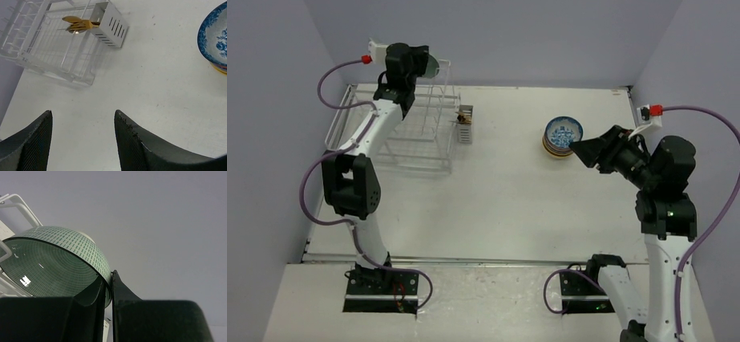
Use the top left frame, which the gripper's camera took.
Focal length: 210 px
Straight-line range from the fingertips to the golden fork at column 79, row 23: 37.4 centimetres.
